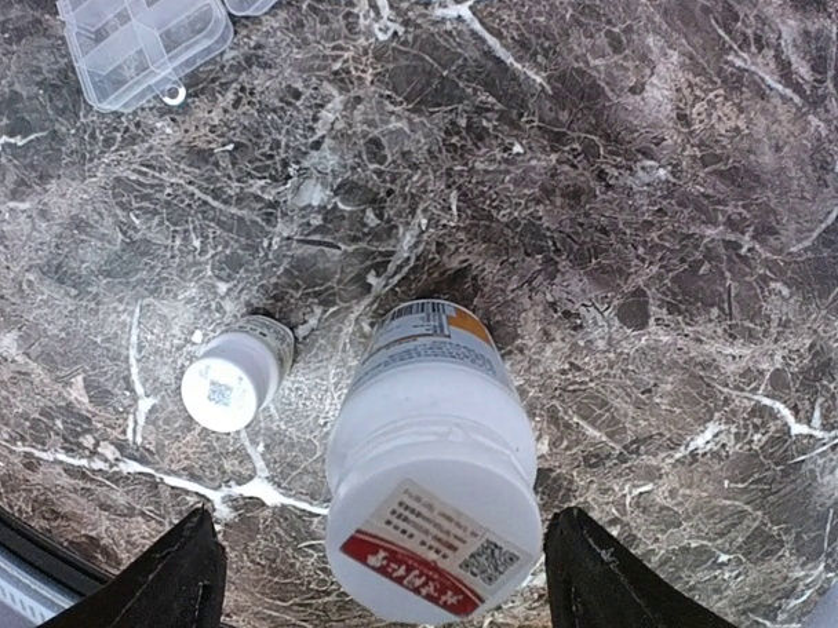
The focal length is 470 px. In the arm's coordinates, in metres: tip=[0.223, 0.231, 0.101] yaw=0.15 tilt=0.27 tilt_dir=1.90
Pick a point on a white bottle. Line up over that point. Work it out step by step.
White bottle: at (432, 462)
Where the gripper would land: (385, 537)
Gap right in the picture ≈ 0.008 m
Gap up in the picture ≈ 0.029 m
Picture right, in the arm's axes = (cos(yaw), sin(yaw)) = (cos(0.15), sin(0.15)) = (0.989, 0.149)
Picture up, in the arm's axes = (-sin(yaw), cos(yaw)) = (-0.149, 0.989)
Move = gap right × picture right + gap up × picture up = 0.008 × (0.989, 0.149) + 0.029 × (-0.149, 0.989) = (0.004, 0.030) m
New position = tip + move = (0.223, 0.231) + (0.004, 0.030) = (0.227, 0.261) m
Distance to move = √(0.004² + 0.030²) = 0.030 m
Lined up to begin with (within 0.02 m)? 0.030 ≥ 0.02, so no
